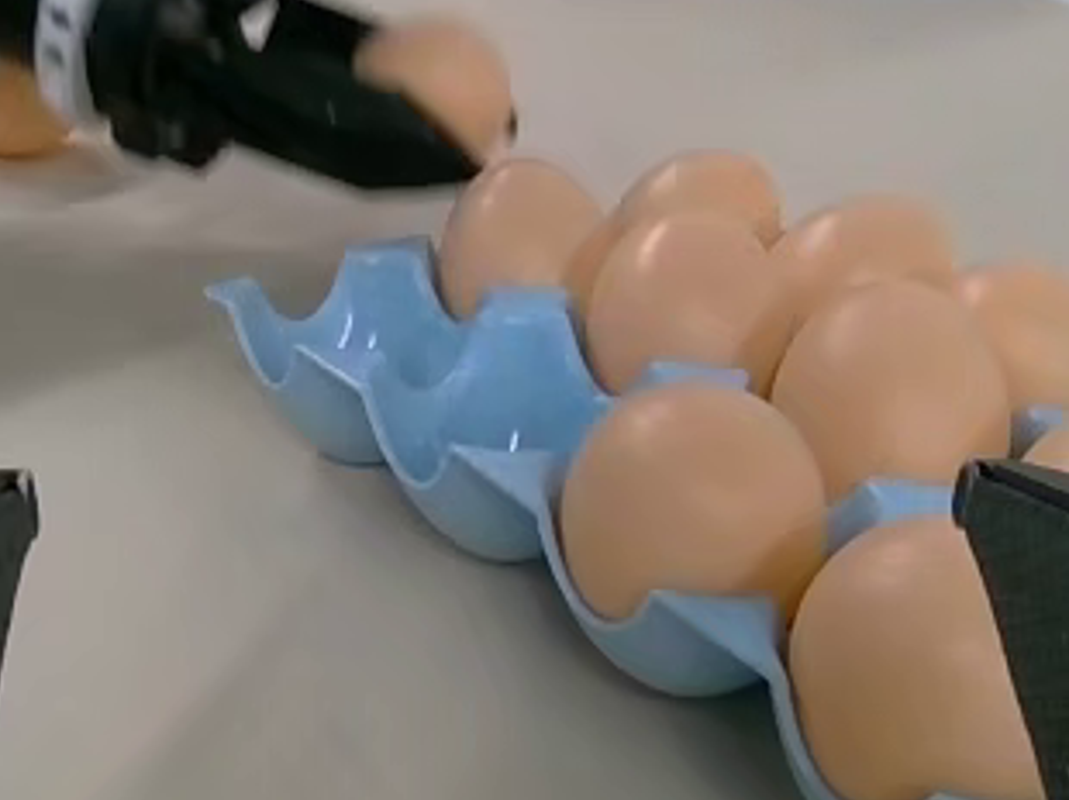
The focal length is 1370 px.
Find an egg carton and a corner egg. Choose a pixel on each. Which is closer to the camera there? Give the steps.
Egg carton: pixel (481, 405), depth: about 26.1 cm
Corner egg: pixel (687, 491), depth: about 20.2 cm
Compare the depths: 20.2 < 26.1
Answer: corner egg
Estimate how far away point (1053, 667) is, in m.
0.09
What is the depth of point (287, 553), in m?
0.26
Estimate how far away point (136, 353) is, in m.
0.32
